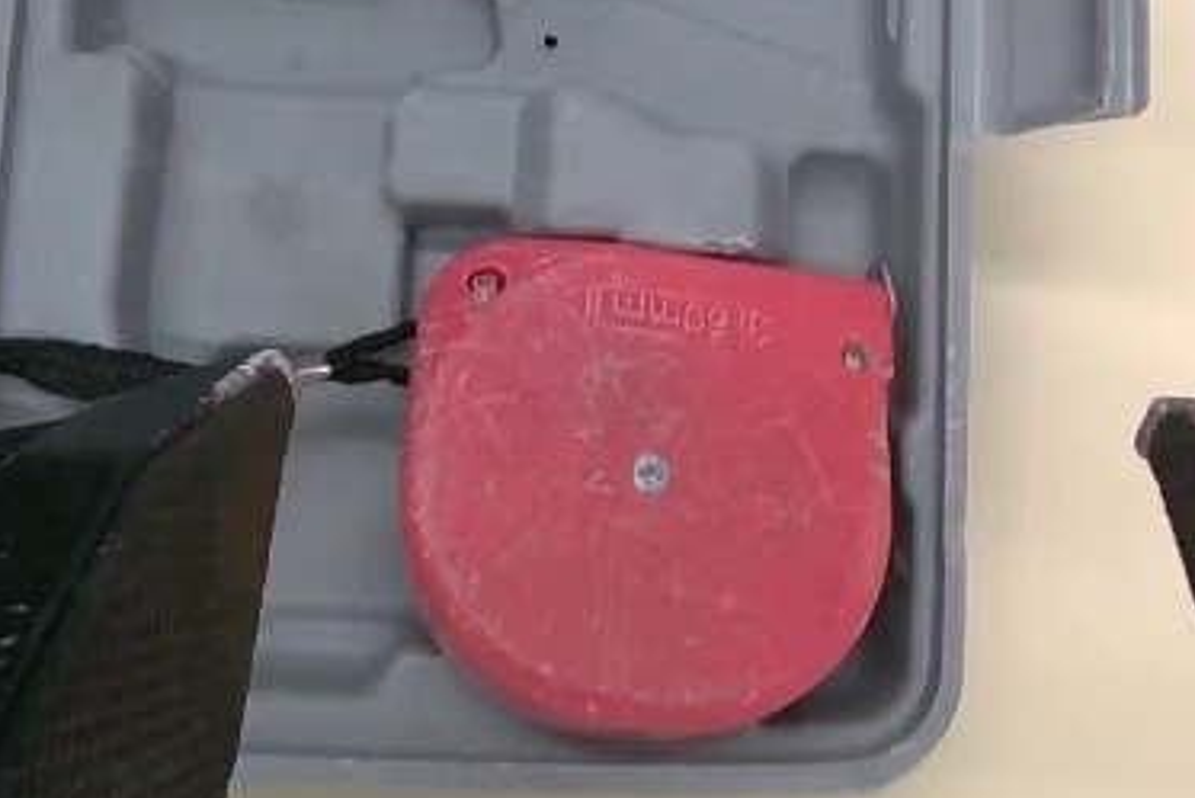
Operator: what is distance of the red tape measure at (664, 530) to the camera
Report lengths in cm. Tell me briefly.
Robot: The z-distance from the camera to the red tape measure at (664, 530) is 14.5 cm.
Operator: Not the length, the width: how wide is the red tape measure at (664, 530)? Report lengths in cm. Tell me briefly.
Robot: Measured across, the red tape measure at (664, 530) comes to 5.8 cm.
